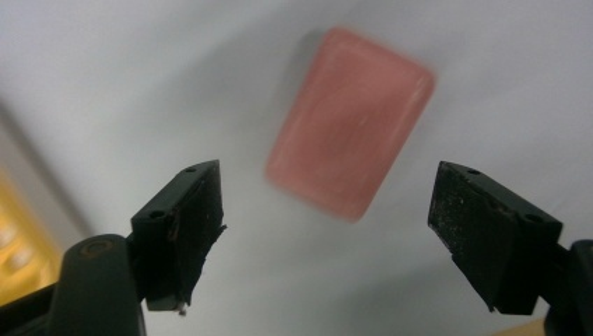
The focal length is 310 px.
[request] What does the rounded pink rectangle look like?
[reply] a bar of soap
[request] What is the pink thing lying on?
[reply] a white surface
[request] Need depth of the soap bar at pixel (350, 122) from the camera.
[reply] 0.131 m
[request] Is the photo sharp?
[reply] no, it's rather blurry
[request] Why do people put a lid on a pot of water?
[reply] A lid traps heat so the water boils faster.
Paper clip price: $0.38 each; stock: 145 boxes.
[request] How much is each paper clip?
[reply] Each paper clip costs $0.38.
